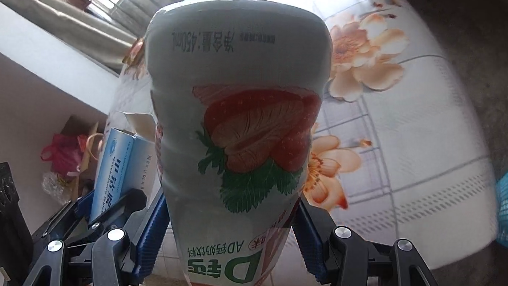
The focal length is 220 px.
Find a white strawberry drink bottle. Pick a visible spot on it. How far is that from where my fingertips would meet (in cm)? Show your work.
Where the fingertips would meet: at (233, 196), depth ≈ 12.9 cm
White strawberry drink bottle: at (238, 72), depth ≈ 6.0 cm
Ahead = object depth − fingertip depth = 6.0 − 12.9 = -6.9 cm
Right of the fingertips ≈ 0.1 cm
Down from the fingertips ≈ -5.4 cm
Distance = √(ahead² + right² + down²) = √((-6.9)² + 0.1² + (-5.4)²) = 8.8 cm
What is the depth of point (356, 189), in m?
0.134
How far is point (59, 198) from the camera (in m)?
0.897
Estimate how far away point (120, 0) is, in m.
1.752
